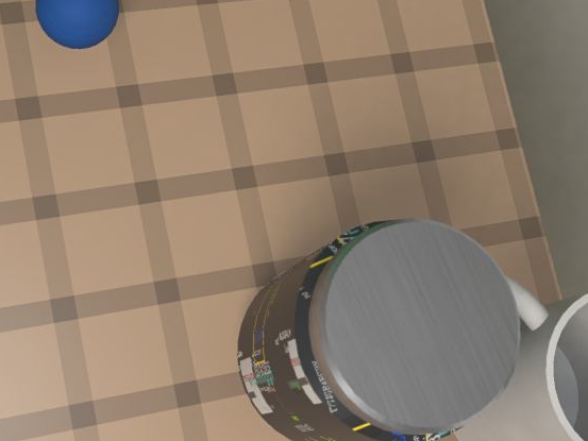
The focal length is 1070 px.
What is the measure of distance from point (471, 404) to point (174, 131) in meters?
0.19

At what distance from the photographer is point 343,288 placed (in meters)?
0.37

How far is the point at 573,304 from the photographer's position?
418 millimetres

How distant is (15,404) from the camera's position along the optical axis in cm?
44.3

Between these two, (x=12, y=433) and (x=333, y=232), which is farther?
(x=333, y=232)

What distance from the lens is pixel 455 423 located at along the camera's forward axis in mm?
373

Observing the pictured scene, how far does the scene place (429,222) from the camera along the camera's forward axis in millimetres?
388

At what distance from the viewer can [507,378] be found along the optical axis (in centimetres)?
38.3

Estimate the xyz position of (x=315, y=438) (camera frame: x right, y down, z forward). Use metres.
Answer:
(0.009, 0.088, 0.435)

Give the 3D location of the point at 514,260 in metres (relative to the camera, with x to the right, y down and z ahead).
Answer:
(0.106, 0.020, 0.523)

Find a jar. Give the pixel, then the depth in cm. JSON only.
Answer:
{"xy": [381, 338], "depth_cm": 37.2}

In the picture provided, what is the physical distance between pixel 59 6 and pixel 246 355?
0.17 meters

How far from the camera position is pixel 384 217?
20.04 inches

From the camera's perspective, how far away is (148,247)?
473mm

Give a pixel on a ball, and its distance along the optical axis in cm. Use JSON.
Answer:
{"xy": [77, 6], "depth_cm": 45.2}

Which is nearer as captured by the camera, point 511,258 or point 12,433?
point 12,433

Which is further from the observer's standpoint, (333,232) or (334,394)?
(333,232)

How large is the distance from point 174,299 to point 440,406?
14.6 cm

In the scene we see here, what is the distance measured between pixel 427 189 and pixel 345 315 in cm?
16.2
